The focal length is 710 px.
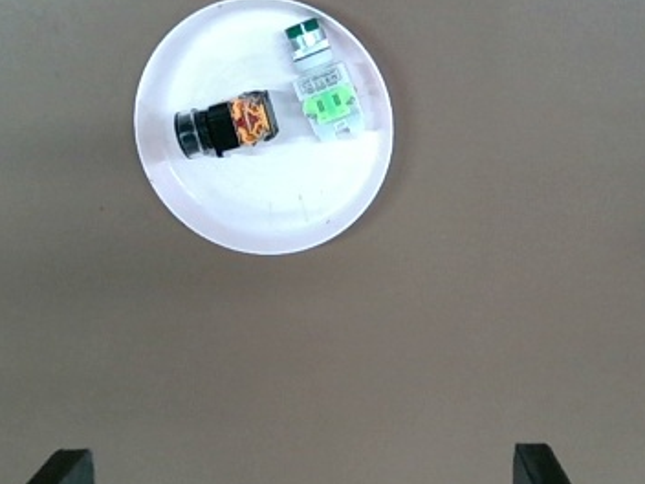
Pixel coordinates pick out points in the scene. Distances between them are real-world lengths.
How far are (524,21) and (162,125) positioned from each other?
268 millimetres

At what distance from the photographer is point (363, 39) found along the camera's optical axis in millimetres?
489

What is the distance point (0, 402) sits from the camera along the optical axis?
616mm

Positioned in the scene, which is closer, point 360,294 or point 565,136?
point 565,136

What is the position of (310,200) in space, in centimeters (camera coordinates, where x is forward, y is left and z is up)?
(52.6, 0.8, 3.1)

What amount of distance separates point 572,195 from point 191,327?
0.310 meters

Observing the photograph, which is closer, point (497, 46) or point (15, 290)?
point (497, 46)

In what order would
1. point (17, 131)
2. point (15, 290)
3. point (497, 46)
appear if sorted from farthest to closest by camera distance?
point (15, 290), point (17, 131), point (497, 46)

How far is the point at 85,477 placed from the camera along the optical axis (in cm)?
15.0

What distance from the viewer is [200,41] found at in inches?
19.56

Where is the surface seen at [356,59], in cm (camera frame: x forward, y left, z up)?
(48.5, -2.4, 12.6)

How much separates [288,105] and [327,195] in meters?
0.071

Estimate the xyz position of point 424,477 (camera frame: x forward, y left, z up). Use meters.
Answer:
(0.596, -0.085, -0.194)

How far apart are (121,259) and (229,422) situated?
16.1cm

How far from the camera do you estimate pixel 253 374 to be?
58.2cm

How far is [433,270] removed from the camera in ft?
1.765

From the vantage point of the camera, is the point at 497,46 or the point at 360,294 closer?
the point at 497,46

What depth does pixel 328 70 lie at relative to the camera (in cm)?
47.0

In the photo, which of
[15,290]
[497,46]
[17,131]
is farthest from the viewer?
[15,290]

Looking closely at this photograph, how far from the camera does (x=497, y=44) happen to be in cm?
48.0

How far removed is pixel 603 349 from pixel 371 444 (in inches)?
7.91

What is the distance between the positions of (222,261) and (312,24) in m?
0.194

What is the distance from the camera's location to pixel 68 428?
617 millimetres
